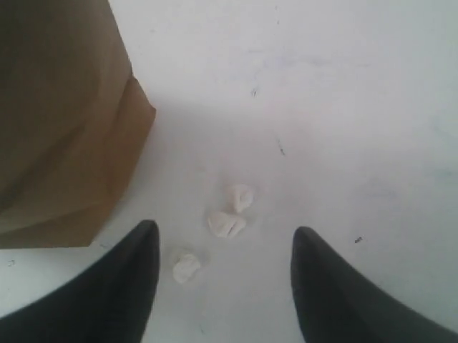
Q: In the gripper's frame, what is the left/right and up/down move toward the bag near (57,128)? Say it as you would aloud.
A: nine centimetres to the left and two centimetres up
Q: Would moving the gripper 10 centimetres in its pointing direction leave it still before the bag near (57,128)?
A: no
